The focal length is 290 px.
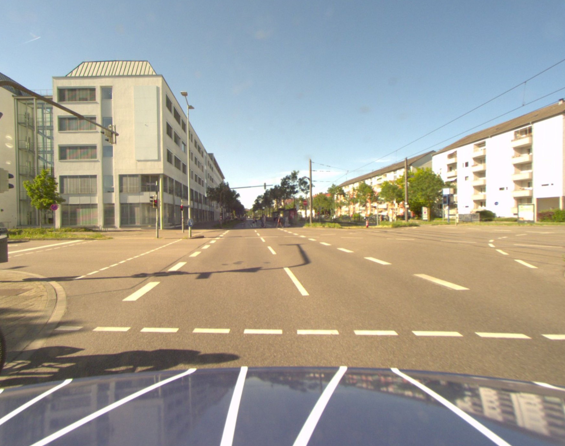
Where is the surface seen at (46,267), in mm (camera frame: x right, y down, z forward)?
(-8679, 1629, 9639)

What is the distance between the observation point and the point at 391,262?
10213mm

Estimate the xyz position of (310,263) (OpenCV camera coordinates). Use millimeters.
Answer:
(822, 1355, 10043)

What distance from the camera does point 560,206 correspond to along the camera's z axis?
45747mm

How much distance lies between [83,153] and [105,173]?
362 cm

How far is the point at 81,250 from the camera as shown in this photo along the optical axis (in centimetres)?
1453

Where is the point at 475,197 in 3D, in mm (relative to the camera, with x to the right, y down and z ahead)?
(34901, -4740, 59676)

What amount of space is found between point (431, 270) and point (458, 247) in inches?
258

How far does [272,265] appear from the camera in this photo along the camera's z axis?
9566mm

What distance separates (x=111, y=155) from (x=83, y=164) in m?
3.42

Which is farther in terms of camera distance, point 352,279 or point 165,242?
point 165,242

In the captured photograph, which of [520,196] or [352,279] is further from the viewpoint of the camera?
[520,196]

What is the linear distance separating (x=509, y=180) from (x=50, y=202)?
66.0 meters

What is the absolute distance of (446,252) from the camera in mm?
12449

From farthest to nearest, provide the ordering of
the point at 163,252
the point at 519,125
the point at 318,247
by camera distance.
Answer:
the point at 519,125 → the point at 318,247 → the point at 163,252

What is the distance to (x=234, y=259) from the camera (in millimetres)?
11000

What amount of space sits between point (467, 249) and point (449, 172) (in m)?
59.9

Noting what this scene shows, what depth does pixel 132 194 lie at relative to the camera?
1316 inches

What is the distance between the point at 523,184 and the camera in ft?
172

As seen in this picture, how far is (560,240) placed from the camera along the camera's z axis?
58.1 ft

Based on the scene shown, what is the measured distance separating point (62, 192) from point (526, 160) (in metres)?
65.7

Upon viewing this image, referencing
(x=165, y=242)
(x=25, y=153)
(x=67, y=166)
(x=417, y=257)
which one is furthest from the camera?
(x=25, y=153)

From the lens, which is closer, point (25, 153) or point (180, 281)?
point (180, 281)
